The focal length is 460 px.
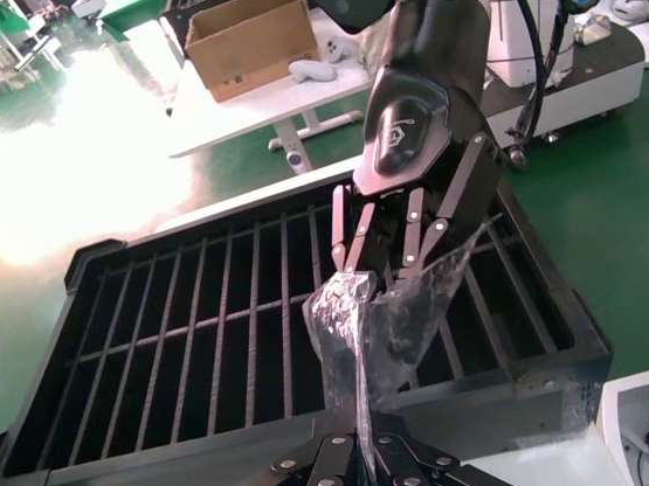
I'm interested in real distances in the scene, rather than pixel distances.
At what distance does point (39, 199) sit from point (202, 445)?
10.502ft

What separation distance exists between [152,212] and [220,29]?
138.0cm

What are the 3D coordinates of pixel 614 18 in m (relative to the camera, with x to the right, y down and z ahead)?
(1.396, -1.084, 2.179)

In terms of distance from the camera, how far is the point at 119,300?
608mm

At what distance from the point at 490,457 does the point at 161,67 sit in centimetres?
436.6

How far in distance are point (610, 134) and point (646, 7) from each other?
0.853m

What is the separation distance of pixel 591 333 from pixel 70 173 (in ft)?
11.313

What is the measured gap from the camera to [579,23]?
5.718 feet

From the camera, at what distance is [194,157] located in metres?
2.749

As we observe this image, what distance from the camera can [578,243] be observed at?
1.464m

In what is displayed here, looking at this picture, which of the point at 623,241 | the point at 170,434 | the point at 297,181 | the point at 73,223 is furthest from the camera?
the point at 73,223

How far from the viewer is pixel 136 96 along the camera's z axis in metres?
3.781

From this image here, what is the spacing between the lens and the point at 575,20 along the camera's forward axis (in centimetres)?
177.0

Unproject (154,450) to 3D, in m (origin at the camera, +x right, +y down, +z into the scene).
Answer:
(-0.152, 0.186, 0.410)

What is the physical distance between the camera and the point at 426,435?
15.99 inches

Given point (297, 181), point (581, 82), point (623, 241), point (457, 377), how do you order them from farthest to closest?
point (581, 82)
point (623, 241)
point (297, 181)
point (457, 377)

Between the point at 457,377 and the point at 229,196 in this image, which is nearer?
the point at 457,377

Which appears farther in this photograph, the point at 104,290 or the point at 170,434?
the point at 104,290

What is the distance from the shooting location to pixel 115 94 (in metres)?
3.955

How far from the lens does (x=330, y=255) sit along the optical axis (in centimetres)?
56.1

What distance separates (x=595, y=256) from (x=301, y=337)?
126.1 centimetres

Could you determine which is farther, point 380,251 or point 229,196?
point 229,196

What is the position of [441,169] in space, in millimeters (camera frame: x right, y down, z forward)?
(70, -43, 273)
